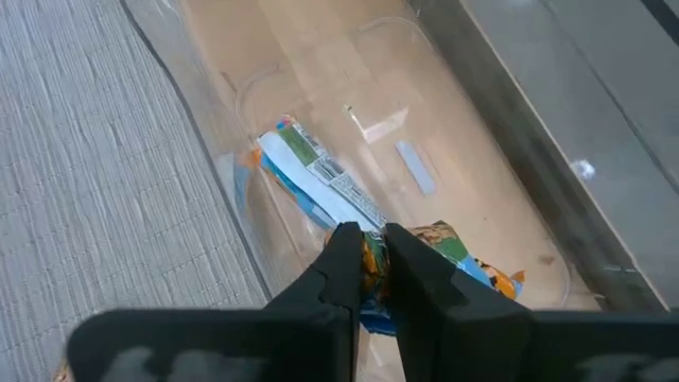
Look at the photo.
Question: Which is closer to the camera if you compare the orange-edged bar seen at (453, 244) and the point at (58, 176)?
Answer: the orange-edged bar seen at (453, 244)

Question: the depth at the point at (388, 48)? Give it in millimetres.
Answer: 240 mm

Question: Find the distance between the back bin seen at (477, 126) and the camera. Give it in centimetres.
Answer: 22.7 cm

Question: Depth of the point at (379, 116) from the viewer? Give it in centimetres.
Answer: 22.9 cm

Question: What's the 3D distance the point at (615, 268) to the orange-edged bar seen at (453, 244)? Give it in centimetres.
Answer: 15.7 cm

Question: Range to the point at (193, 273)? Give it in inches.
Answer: 8.2 in

